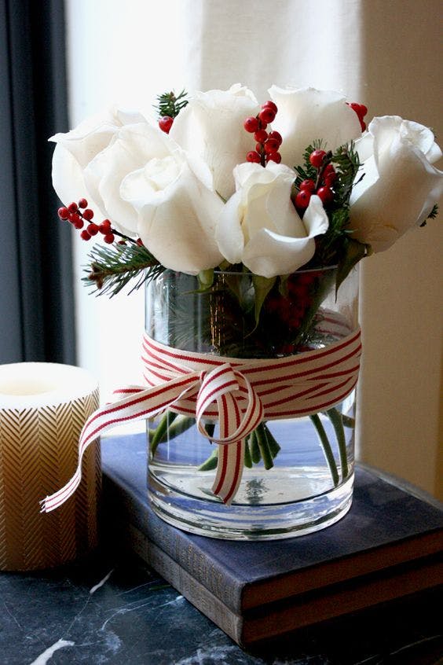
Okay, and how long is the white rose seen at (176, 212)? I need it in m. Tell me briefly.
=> Approximately 0.065 m.
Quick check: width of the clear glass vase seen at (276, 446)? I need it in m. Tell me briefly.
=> 0.123 m, roughly.
